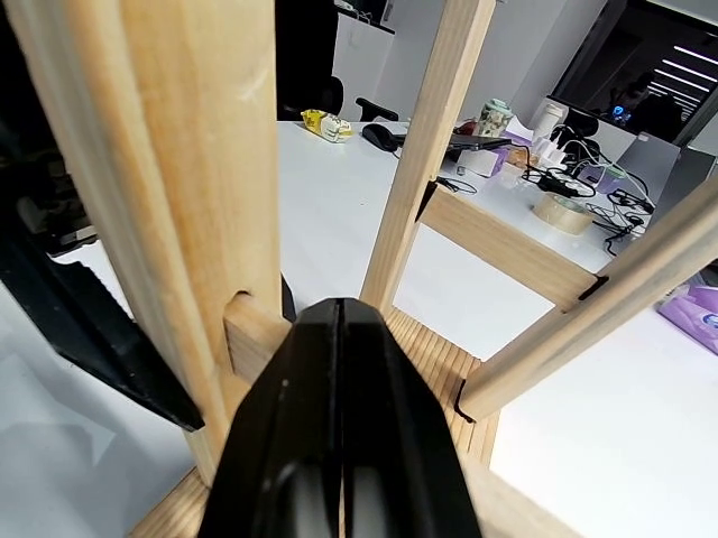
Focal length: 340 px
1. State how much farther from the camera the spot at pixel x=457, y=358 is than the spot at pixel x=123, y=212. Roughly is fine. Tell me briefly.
20cm behind.
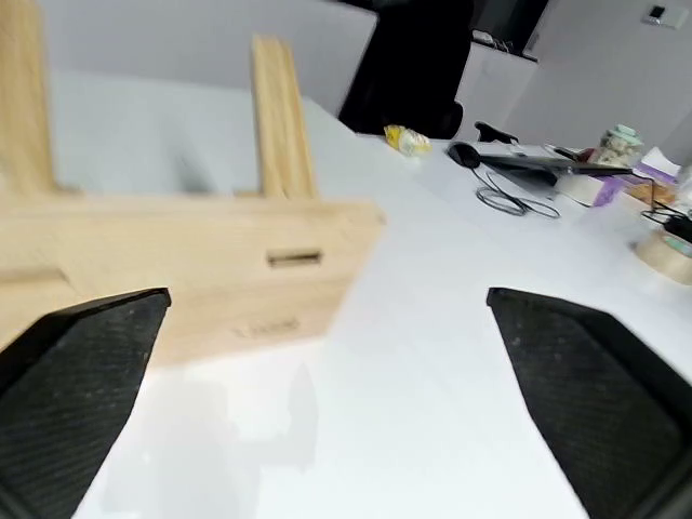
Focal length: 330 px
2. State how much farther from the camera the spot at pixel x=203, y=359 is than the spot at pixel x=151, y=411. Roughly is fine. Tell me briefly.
3cm behind.
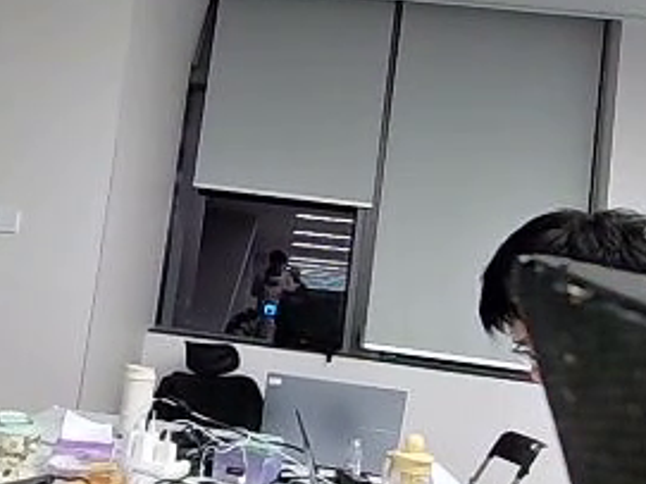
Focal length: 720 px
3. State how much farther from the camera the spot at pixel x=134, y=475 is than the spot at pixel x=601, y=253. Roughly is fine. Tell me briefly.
33cm behind.
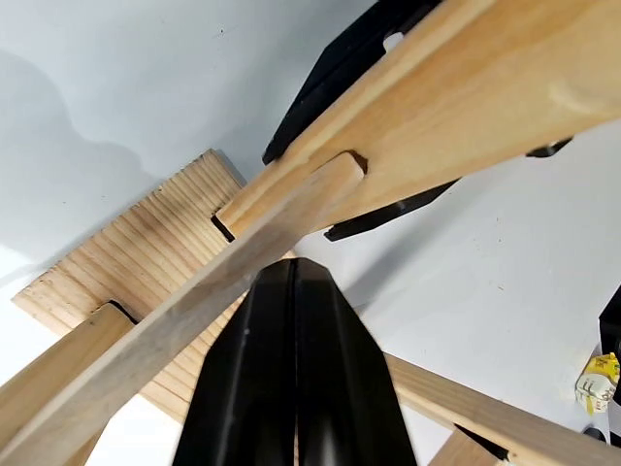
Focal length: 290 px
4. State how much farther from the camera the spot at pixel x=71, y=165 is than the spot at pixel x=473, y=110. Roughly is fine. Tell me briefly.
10cm behind.
